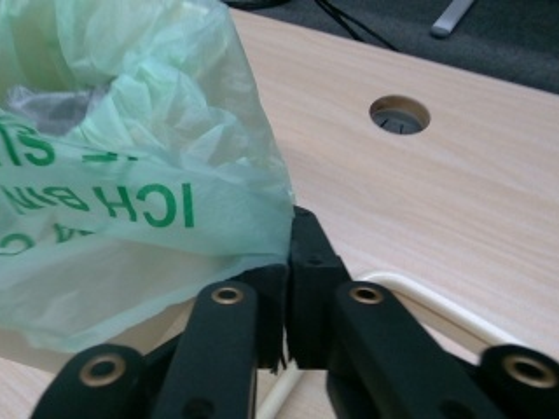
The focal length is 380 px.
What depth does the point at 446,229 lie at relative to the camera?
0.270 meters

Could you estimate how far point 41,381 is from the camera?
0.670 ft

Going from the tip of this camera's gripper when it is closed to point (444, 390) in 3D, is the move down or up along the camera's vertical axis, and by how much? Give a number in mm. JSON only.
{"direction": "down", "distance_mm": 17}

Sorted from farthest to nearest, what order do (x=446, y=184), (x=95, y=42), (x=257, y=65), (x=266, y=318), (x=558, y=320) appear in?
(x=257, y=65) > (x=446, y=184) > (x=558, y=320) > (x=95, y=42) > (x=266, y=318)

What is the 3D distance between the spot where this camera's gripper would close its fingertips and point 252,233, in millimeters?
22

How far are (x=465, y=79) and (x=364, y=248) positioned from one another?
21.1cm

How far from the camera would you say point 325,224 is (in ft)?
0.886

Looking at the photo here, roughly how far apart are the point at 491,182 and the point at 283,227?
250mm

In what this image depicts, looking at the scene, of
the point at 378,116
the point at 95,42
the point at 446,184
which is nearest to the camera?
the point at 95,42

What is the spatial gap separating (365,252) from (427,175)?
8.5 centimetres

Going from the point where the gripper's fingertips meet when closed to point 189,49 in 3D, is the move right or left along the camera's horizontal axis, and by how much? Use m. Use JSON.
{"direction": "left", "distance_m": 0.029}

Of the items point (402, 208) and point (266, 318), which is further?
point (402, 208)

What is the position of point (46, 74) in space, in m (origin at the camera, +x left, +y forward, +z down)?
(0.124, 0.190, -0.072)

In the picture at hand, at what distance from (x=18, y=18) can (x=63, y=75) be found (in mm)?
33

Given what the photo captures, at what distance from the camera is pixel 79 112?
17.8cm

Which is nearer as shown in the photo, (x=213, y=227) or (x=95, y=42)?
(x=213, y=227)

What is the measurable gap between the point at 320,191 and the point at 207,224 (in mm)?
207

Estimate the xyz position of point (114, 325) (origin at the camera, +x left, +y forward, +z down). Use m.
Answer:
(0.043, 0.096, 0.031)

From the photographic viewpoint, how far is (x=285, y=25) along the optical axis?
416 millimetres

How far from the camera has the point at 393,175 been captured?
29.6cm

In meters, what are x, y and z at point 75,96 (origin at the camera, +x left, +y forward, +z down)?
(0.103, 0.183, -0.057)

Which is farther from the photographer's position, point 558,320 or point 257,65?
point 257,65

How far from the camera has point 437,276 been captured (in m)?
0.249

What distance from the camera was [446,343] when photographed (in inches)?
8.87

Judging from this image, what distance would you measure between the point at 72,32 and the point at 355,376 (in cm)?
20.1

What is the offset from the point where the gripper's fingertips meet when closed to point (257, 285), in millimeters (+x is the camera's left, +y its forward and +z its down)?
(2, -30, 10)

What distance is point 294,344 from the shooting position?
0.081 metres
